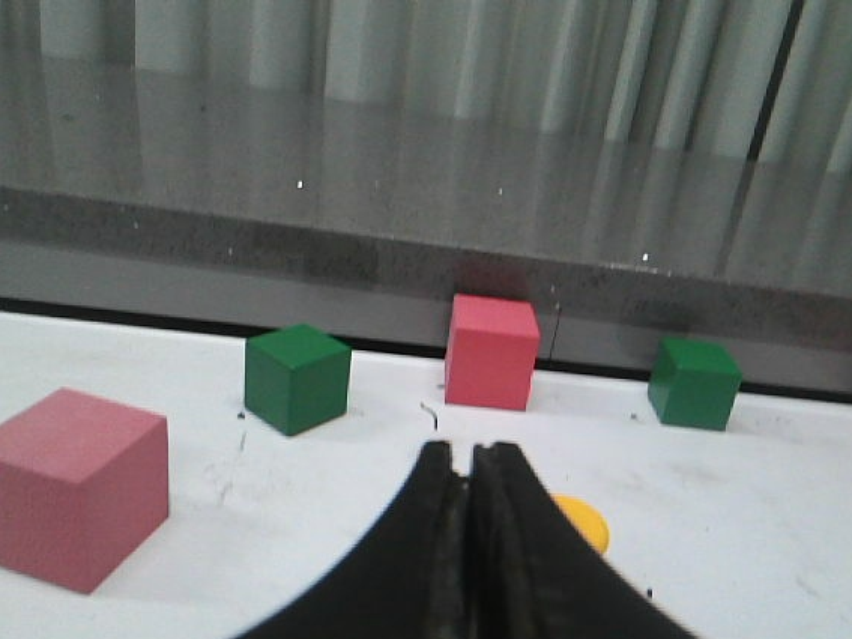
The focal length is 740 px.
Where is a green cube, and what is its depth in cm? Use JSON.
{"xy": [295, 367], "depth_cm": 44.6}
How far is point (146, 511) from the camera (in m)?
0.361
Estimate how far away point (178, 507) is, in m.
0.392
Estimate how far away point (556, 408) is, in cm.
54.8
